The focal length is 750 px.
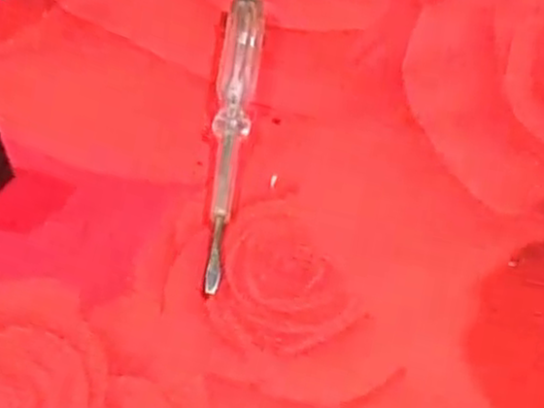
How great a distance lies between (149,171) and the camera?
26.5cm

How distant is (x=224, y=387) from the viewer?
8.35 inches

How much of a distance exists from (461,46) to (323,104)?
0.067 m

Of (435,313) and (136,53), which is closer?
(435,313)

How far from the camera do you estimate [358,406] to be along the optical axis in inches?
8.18

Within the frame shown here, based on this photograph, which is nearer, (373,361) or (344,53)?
(373,361)

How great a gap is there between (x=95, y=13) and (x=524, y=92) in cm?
17.5

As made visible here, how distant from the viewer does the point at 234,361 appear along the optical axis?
21.7 centimetres

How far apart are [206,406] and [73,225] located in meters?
0.079

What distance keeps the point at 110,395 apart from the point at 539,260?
140 mm

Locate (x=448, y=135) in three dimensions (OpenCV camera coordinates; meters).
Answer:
(0.065, -0.025, 0.275)

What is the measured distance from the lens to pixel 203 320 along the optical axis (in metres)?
0.225

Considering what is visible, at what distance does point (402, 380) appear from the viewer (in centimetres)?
21.3

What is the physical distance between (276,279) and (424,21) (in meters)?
0.139

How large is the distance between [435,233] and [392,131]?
0.046 metres

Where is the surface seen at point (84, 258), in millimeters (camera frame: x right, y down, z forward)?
(-59, 17, 238)

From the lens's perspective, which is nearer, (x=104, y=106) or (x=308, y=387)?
(x=308, y=387)

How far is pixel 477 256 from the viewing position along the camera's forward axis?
241 millimetres

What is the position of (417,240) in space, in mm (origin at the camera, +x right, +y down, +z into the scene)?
(48, 12, 247)

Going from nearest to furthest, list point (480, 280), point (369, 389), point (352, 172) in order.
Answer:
point (369, 389) < point (480, 280) < point (352, 172)

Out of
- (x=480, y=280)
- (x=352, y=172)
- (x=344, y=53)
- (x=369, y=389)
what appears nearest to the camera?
(x=369, y=389)

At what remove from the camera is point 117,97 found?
28.8 cm

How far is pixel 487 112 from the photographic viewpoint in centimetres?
28.3
